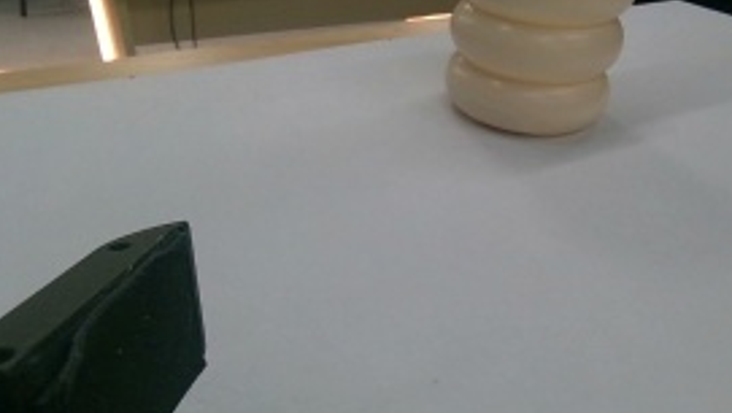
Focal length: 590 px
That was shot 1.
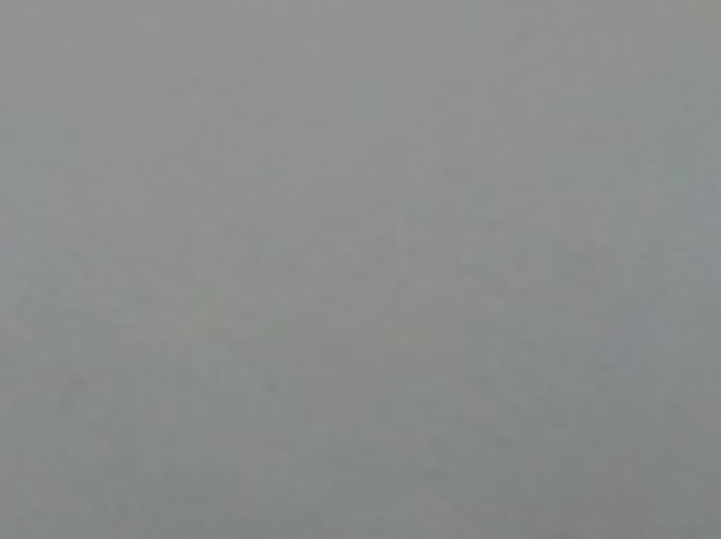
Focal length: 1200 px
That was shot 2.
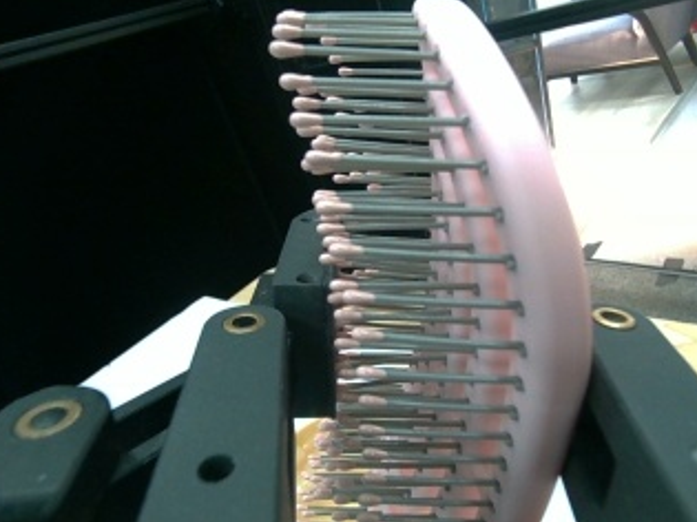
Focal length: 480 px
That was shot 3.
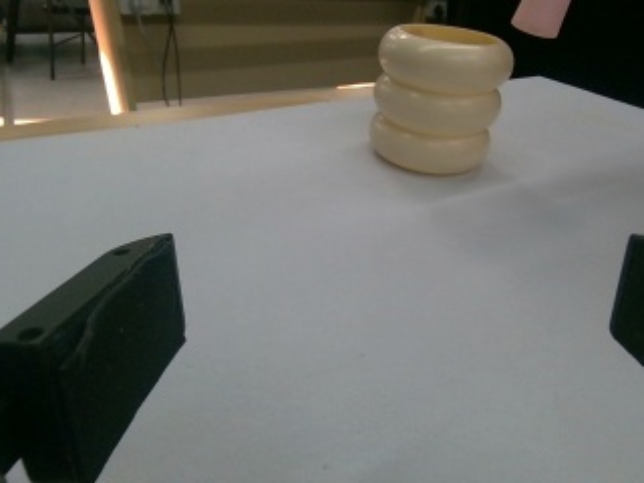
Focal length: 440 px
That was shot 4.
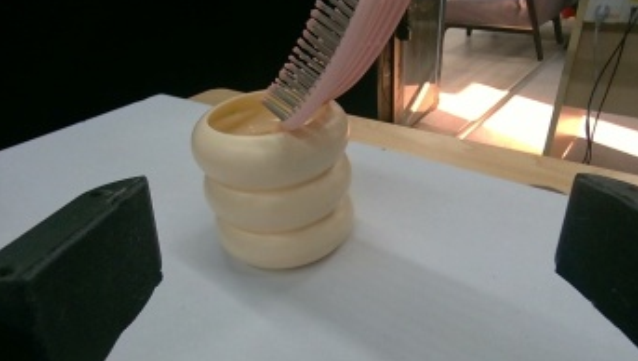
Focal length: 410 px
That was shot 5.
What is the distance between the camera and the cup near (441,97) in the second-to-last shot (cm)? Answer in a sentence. Relative to the camera, the cup near (441,97) in the second-to-last shot sits at a depth of 31.4cm.
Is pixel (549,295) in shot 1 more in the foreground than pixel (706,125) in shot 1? yes
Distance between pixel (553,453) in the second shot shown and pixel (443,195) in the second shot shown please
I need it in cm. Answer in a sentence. The direct distance between pixel (553,453) in the second shot shown and pixel (443,195) in the second shot shown works out to 5.4cm.
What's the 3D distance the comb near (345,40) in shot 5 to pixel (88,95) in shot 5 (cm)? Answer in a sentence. The real-world distance between the comb near (345,40) in shot 5 and pixel (88,95) in shot 5 is approximately 120.4cm.
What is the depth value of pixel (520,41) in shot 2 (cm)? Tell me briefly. Pixel (520,41) in shot 2 lies at roughly 23.9cm from the camera.
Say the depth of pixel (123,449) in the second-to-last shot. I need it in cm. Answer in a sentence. The distance between the lens and pixel (123,449) in the second-to-last shot is 15.8cm.
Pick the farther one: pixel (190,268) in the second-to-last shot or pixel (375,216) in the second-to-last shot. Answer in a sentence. Seen from the camera, of pixel (190,268) in the second-to-last shot and pixel (375,216) in the second-to-last shot the further one is pixel (375,216) in the second-to-last shot.
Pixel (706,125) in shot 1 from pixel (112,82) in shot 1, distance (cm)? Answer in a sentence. In the real scene, pixel (706,125) in shot 1 and pixel (112,82) in shot 1 are separated by 38.9cm, point to point.
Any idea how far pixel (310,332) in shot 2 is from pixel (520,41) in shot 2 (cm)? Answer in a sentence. In the real scene, pixel (310,332) in shot 2 and pixel (520,41) in shot 2 are separated by 8.9cm, point to point.
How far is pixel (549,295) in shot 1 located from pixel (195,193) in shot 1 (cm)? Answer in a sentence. The direct distance between pixel (549,295) in shot 1 and pixel (195,193) in shot 1 works out to 17.0cm.
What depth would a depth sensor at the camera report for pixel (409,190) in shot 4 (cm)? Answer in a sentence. The range from the camera to pixel (409,190) in shot 4 is 32.8cm.
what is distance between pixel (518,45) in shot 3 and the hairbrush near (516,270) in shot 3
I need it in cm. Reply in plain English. Straight-line distance, pixel (518,45) in shot 3 to the hairbrush near (516,270) in shot 3: 171.0cm.
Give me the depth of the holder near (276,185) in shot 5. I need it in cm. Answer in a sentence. The estimated depth of the holder near (276,185) in shot 5 from the camera is 23.9cm.
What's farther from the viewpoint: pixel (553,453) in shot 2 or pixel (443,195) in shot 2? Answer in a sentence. In terms of distance to the camera, between pixel (553,453) in shot 2 and pixel (443,195) in shot 2 the larger belongs to pixel (443,195) in shot 2.
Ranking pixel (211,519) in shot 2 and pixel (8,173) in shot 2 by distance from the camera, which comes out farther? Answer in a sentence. Measured from the camera, the farther of pixel (211,519) in shot 2 and pixel (8,173) in shot 2 is pixel (8,173) in shot 2.
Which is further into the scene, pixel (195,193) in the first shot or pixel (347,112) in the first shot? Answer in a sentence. Of the two, pixel (195,193) in the first shot and pixel (347,112) in the first shot, the farther is pixel (347,112) in the first shot.
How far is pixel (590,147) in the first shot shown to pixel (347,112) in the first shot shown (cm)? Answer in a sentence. The Euclidean distance from pixel (590,147) in the first shot shown to pixel (347,112) in the first shot shown measures 14.9cm.
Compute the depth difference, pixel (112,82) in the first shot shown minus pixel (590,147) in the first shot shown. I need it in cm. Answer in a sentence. How much farther pixel (112,82) in the first shot shown is than pixel (590,147) in the first shot shown from the camera: 6.0cm.
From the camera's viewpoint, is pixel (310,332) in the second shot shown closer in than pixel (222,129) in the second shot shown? yes
